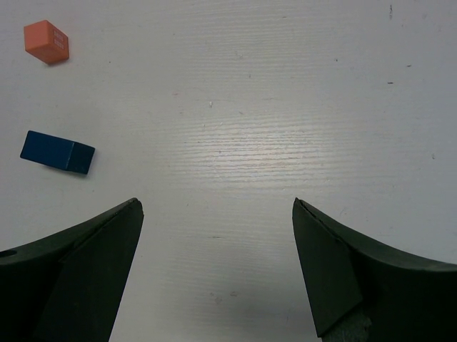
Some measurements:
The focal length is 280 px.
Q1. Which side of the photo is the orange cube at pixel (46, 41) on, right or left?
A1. left

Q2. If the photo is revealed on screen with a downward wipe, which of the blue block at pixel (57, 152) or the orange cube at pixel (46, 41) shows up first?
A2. the orange cube

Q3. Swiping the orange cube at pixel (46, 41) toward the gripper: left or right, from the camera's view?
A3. right

